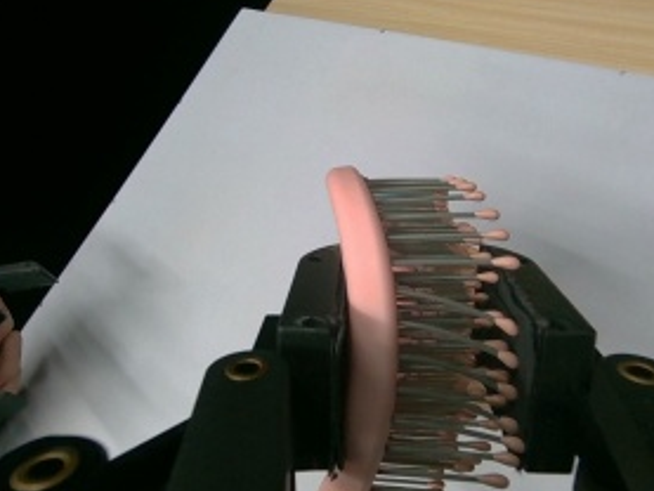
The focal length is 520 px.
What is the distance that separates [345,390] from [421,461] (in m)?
0.021

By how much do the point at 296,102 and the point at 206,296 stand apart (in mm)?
183

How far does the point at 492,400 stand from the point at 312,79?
1.341ft

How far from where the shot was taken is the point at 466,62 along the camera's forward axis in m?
0.371

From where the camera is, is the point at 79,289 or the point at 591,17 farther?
the point at 79,289

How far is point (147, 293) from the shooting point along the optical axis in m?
0.455

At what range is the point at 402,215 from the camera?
0.362ft

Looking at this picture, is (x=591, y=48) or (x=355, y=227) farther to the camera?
(x=591, y=48)

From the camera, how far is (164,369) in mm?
409

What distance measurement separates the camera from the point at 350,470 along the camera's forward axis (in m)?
0.085

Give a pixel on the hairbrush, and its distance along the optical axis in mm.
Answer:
(369, 345), 81 mm

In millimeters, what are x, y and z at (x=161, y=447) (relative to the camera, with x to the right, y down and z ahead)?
(-21, 26, 66)

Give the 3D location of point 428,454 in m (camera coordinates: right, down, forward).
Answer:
(0.018, 0.036, 0.088)

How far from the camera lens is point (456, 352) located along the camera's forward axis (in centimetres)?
8.8

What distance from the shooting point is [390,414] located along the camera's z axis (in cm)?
8.1

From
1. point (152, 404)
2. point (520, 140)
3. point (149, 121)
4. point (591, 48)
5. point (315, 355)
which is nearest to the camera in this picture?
point (315, 355)

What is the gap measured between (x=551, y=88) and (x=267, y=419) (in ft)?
1.080

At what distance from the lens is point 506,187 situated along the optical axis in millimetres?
315
